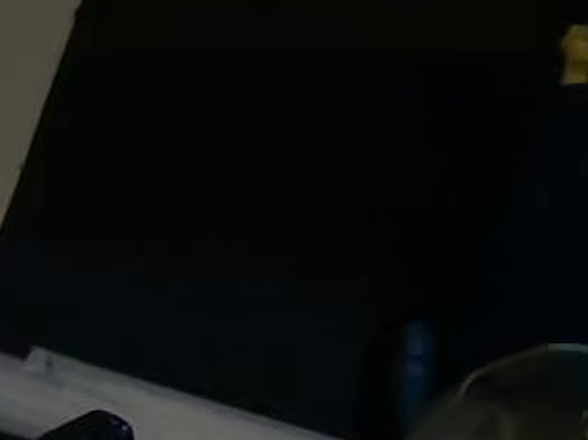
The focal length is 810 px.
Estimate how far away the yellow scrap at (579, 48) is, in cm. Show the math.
Actual span ≈ 4.9 cm
Edges: (579, 24), (579, 85)
Span in the image = 85 − 24 = 61 px
Depth = focal length × actual span / span in the image = 810 × 4.9 / 61 = 65.1 cm
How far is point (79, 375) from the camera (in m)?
0.64
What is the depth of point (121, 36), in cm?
62.9
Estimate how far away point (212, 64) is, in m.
0.64
